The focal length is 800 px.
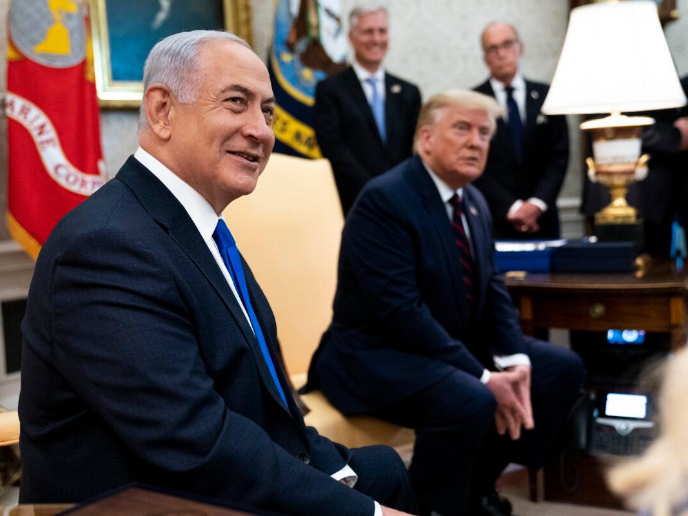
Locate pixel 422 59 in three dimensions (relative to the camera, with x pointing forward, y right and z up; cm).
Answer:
(521, 51, 129)

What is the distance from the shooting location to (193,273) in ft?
4.34

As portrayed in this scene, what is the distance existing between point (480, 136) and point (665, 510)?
87.4 inches

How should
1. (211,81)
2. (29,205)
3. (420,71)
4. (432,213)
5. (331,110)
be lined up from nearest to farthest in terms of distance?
(211,81)
(432,213)
(29,205)
(331,110)
(420,71)

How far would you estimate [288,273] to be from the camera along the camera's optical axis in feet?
9.07

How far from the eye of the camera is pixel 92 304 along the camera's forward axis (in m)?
1.19

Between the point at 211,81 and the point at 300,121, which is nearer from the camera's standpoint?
the point at 211,81

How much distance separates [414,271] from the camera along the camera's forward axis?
2.55 metres

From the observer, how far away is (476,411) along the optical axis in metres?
2.37

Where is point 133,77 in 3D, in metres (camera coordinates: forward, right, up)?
(3.99, -1.05, 0.90)

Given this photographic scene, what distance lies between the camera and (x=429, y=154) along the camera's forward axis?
8.89 feet

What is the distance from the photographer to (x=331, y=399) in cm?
252

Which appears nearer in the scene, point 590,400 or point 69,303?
point 69,303

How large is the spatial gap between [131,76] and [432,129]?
1911mm

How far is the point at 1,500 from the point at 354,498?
59.9 inches

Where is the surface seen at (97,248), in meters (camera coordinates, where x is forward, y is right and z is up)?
(1.23, -0.38, 0.02)

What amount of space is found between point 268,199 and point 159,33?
5.74 ft

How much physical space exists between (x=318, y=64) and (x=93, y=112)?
4.56 ft

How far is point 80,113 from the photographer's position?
10.6 feet

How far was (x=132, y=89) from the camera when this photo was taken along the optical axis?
13.1 feet

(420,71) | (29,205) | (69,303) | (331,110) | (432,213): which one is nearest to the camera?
(69,303)

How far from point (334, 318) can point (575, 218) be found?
135 inches

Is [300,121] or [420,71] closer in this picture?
[300,121]
